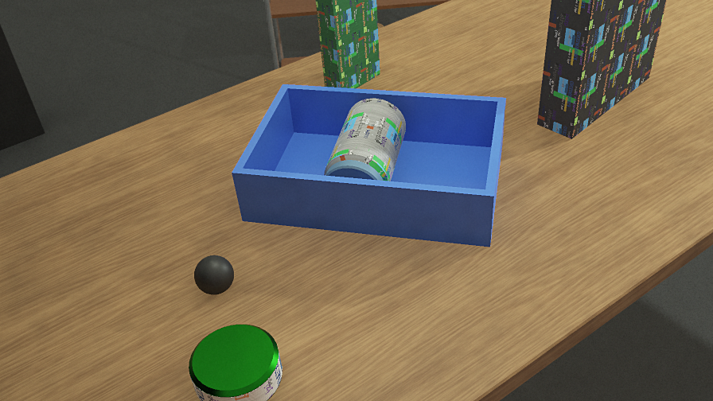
What depth would a depth sensor at the camera report for the ball at (213, 274)?
~758 millimeters
The can at (235, 364) nearer to the lens than the jar at (368, 142)?
Yes
Which of these two is further from the camera: the spot at (668, 81), the spot at (391, 188)?
The spot at (668, 81)
does the camera sit more than 600 millimeters from the spot at (200, 241)
Yes
What is the distance between the camera and the spot at (375, 34)?
~1082 millimeters
Camera distance of the spot at (69, 107)?
~2608 millimeters
